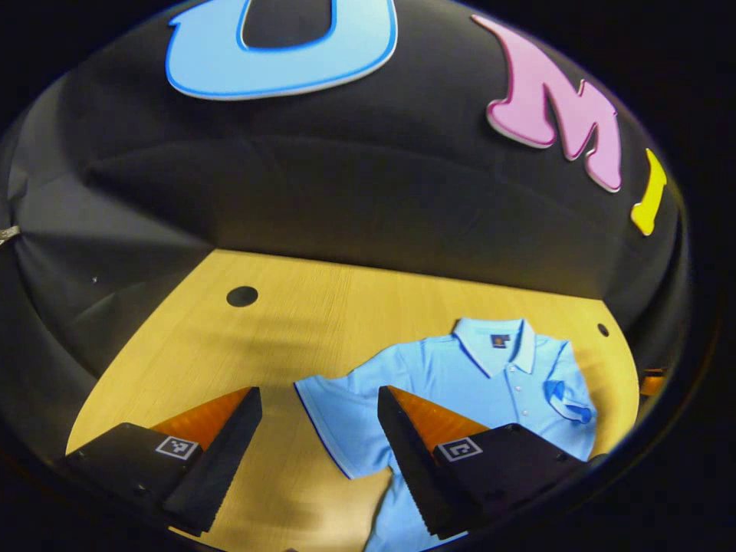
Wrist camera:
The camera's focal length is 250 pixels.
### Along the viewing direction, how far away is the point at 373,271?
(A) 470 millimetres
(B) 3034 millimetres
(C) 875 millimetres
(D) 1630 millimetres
A

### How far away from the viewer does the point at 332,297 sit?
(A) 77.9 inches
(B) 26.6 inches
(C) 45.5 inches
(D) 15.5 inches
D

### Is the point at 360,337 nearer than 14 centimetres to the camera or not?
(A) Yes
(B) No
B

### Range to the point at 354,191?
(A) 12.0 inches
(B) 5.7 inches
A

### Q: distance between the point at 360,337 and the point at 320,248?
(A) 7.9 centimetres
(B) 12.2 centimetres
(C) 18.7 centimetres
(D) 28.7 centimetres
C

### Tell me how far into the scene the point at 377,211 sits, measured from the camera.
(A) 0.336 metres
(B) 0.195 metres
A

